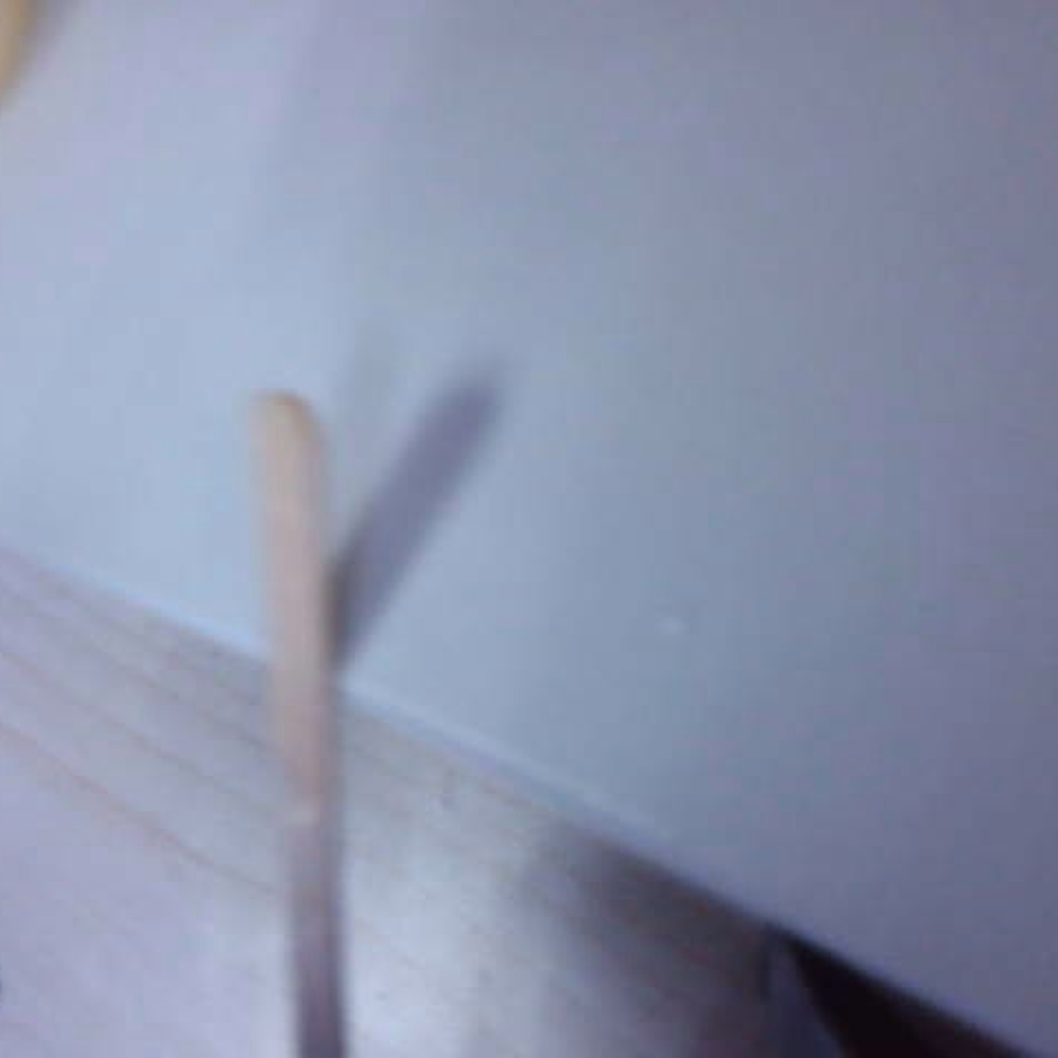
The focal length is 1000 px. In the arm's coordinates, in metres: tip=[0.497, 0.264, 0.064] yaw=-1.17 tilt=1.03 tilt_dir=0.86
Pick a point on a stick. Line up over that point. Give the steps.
Stick: at (292, 662)
Going straight down, the gripper lands at: (573, 909)
Error right in the picture ~ 0.011 m, after correcting for the viewing angle (in raw pixels, the point is left of the landing spot)
Error up in the picture ~ 0.019 m
Picture right, in the arm's axes = (cos(yaw), sin(yaw)) = (cos(-1.17), sin(-1.17)) = (0.390, -0.921)
Picture up, in the arm's axes = (-sin(yaw), cos(yaw)) = (0.921, 0.390)
Move = error right * picture right + error up * picture up = 0.011 * (0.390, -0.921) + 0.019 * (0.921, 0.390) = (0.022, -0.003) m
Target = tip + move = (0.497, 0.264) + (0.022, -0.003) = (0.519, 0.261) m
Distance to move = sqrt(0.022**2 + (-0.003)**2) = 0.022 m
Lined up already (within 0.02 m)? 0.022 >= 0.02, so no
